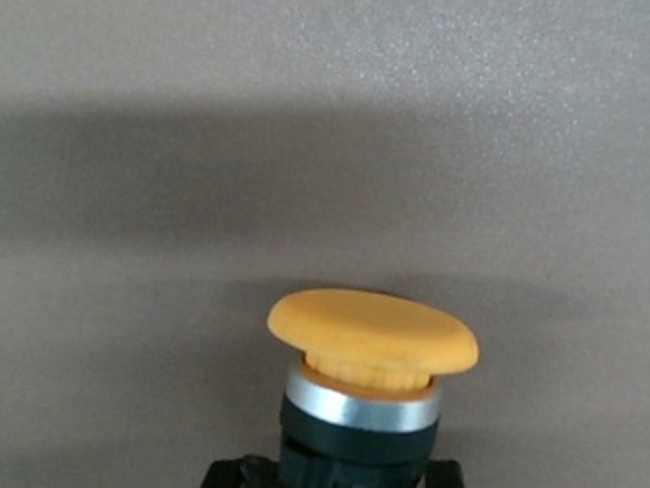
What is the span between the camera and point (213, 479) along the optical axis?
152 mm

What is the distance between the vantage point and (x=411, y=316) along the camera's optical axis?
143mm

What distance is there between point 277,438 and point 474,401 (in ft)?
0.151

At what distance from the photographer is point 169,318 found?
0.556 ft

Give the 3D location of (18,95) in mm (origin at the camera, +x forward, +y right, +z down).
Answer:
(162, -64, -31)

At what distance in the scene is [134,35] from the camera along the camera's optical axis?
15.9 centimetres

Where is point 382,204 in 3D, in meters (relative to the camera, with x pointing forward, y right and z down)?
(0.163, 0.013, -0.009)

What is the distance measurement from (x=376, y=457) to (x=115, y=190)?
0.080 m

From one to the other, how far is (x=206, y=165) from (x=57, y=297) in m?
0.044

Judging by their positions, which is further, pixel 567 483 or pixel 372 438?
pixel 567 483

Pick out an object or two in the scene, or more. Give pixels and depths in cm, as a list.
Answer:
- orange-yellow cap (370, 337): 13.4 cm

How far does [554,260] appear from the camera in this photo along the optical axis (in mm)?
164

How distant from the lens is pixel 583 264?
0.538ft

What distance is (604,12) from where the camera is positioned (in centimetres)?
15.4

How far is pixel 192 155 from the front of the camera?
16.3 centimetres

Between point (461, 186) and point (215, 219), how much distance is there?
2.13 inches
